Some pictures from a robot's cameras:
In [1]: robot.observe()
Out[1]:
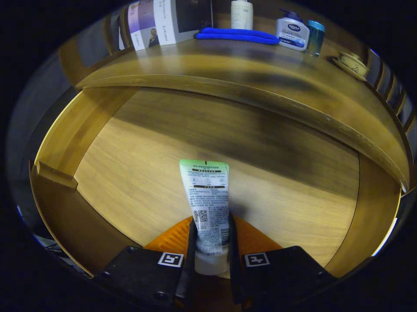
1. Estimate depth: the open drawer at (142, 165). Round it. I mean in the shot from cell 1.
17 cm
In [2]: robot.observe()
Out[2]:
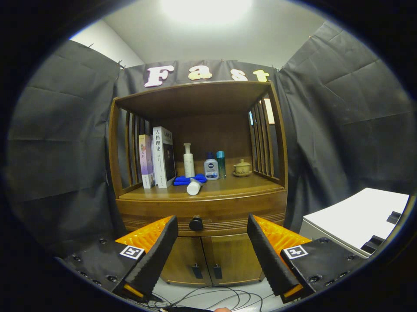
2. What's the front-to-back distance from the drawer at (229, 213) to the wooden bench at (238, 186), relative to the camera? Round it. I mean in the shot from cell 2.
10 cm
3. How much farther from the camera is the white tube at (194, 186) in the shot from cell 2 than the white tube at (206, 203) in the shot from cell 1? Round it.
29 cm
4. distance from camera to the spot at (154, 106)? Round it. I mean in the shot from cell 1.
22 cm
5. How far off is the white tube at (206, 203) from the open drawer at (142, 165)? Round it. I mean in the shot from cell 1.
11 cm
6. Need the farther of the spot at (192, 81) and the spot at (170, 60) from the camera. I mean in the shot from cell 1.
the spot at (170, 60)
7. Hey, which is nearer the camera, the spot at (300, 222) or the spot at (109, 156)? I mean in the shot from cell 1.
the spot at (300, 222)
